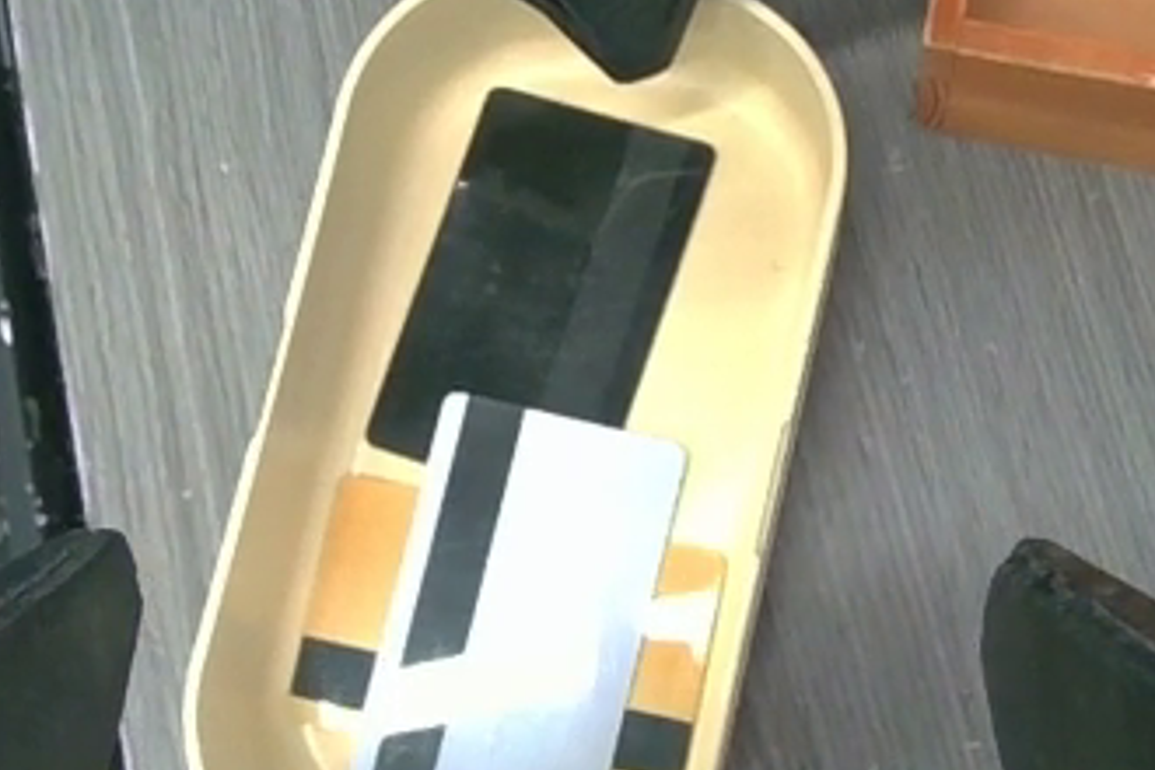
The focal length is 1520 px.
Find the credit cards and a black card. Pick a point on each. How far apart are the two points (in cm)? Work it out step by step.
Credit cards: pixel (533, 631), depth ≈ 31.7 cm
Black card: pixel (554, 250), depth ≈ 33.1 cm
Difference across the image ≈ 8.1 cm
Depth difference = 33.1 - 31.7 = 1.4 cm
Distance = √(difference across the image² + depth difference²) = √(8.1² + 1.4²) = 8.2 cm
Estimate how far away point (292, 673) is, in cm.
32.4
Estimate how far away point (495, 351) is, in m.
0.329
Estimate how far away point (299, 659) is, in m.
0.324
